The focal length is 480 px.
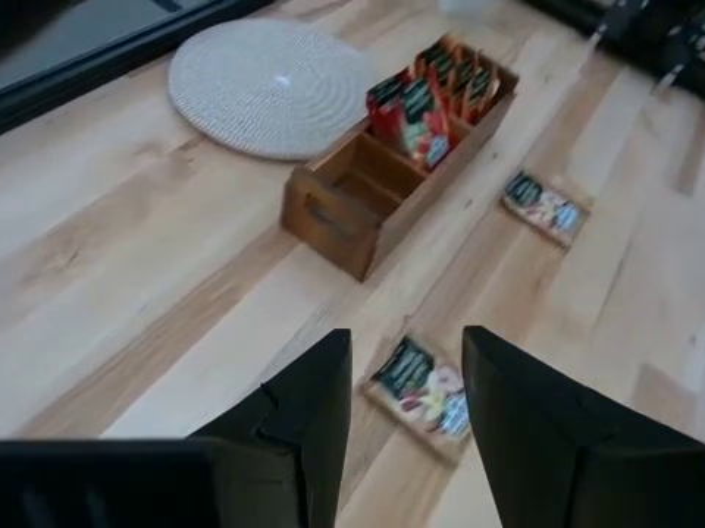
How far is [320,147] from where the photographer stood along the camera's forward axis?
1.333 feet

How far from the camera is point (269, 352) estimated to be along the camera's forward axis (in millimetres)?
306

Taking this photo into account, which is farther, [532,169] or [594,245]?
[532,169]

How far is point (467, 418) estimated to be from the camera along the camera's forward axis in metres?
0.300

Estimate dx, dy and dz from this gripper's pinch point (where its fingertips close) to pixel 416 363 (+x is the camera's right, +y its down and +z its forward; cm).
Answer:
(2.9, 4.6, 20.8)

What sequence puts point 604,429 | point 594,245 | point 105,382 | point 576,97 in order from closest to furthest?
1. point 604,429
2. point 105,382
3. point 594,245
4. point 576,97

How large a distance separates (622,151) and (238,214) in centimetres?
41.3

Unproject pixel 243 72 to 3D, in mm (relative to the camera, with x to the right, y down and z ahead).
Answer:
(-100, -175, 439)

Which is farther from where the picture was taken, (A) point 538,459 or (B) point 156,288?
(B) point 156,288

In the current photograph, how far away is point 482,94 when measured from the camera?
0.411 m

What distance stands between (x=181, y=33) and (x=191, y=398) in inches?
13.52

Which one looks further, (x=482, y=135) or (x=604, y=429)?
(x=482, y=135)

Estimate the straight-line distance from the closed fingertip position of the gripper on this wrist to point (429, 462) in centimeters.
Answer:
20.6

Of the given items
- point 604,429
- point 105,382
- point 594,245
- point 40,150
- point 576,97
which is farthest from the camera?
point 576,97

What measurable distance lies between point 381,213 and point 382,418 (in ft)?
0.528

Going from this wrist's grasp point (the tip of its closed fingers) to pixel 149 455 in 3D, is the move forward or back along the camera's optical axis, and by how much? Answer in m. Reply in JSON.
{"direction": "back", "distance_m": 0.074}

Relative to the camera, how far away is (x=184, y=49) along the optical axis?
1.437 ft

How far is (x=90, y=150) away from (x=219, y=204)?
107 mm

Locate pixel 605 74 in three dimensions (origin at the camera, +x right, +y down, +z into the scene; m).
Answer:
(0.321, -0.241, 0.590)

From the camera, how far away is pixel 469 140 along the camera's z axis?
0.392 meters

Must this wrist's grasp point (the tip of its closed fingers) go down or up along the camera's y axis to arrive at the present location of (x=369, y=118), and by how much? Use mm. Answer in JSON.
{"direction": "up", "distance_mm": 132}

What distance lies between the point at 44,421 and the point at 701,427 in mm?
430

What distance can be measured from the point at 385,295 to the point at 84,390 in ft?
0.647

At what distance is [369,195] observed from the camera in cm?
38.7

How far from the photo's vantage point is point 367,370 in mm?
312

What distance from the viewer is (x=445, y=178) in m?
0.389

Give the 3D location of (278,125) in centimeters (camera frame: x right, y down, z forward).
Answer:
(-6.3, -11.9, 41.0)
